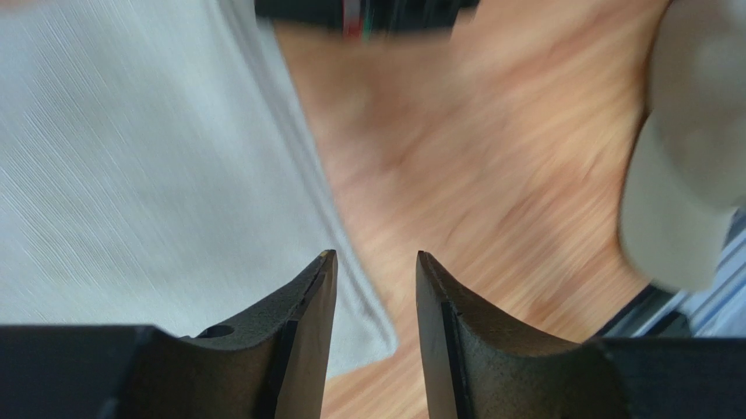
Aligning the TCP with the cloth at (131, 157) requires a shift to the left.
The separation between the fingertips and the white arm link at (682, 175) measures twelve inches.
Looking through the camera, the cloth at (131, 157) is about eight inches away.
